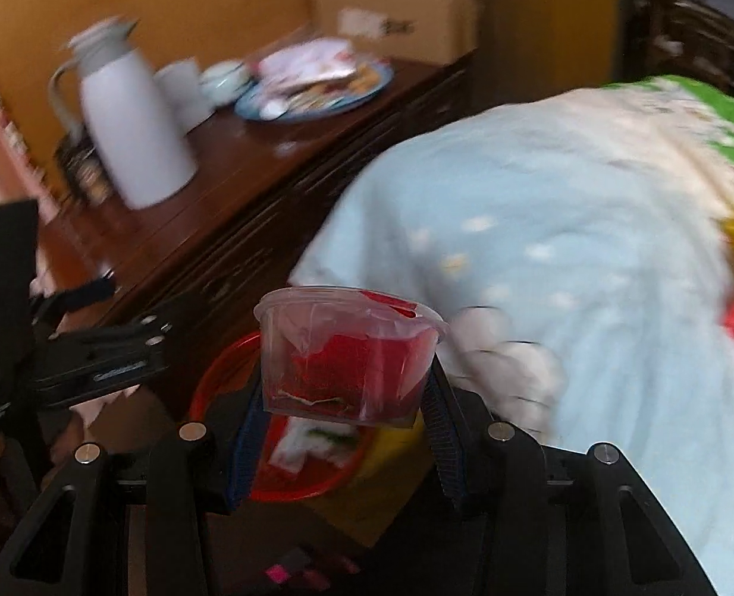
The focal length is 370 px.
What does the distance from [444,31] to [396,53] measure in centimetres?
14.0

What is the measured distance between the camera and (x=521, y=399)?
0.188 metres

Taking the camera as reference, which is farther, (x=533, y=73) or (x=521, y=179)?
(x=533, y=73)

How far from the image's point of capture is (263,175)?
0.502 meters

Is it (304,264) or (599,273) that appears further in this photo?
(304,264)

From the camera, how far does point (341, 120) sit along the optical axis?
0.584 m

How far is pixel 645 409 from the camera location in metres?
0.147

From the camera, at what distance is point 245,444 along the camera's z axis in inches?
3.18

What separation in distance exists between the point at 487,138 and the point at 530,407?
0.771ft

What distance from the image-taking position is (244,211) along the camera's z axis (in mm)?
485

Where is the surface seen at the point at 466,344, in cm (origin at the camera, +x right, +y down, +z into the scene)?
(6.5, 3.1, 23.1)

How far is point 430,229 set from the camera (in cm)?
25.8

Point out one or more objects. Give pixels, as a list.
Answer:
- clear plastic cup [347,353]

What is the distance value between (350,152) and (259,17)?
0.537 metres

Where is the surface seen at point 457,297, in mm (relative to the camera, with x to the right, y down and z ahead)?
(59, 0, 235)

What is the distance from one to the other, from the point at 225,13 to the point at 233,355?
0.811 m

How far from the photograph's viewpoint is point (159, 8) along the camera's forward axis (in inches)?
20.30

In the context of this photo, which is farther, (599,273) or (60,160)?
(60,160)
